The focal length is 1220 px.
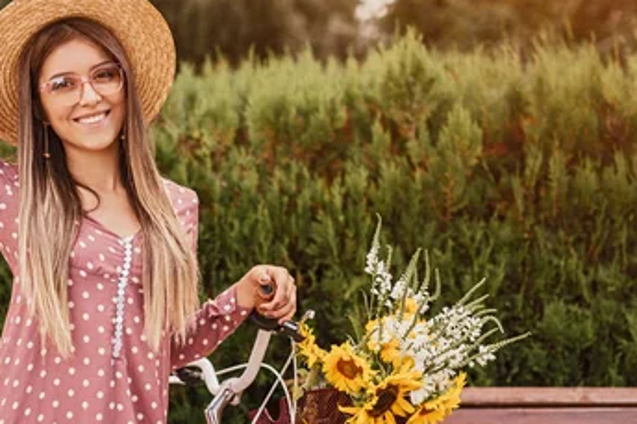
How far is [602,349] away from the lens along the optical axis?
13.7ft

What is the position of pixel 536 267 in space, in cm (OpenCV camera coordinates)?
(74, 19, 419)

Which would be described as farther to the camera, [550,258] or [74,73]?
[550,258]

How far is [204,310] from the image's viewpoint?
105 inches

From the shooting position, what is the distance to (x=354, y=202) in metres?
4.19

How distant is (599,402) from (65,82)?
200 centimetres

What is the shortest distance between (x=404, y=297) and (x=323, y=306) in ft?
4.76

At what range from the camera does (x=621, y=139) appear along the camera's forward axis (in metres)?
4.39

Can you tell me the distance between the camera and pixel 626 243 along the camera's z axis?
4210 mm

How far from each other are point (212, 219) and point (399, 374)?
70.2 inches

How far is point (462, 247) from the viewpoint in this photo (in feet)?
13.8

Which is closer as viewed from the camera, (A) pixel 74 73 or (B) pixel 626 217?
(A) pixel 74 73

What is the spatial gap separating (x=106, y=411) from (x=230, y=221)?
5.97 ft

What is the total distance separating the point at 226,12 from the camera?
19.2 m

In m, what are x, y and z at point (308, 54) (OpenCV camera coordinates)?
(-0.04, -0.62, 4.80)

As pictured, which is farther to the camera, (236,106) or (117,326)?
(236,106)

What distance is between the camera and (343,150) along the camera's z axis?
435cm

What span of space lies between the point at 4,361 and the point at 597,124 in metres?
2.59

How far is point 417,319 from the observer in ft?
9.01

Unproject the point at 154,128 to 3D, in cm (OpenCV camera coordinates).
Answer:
(-57, -29, 422)

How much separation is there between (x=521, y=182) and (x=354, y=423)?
1916 millimetres
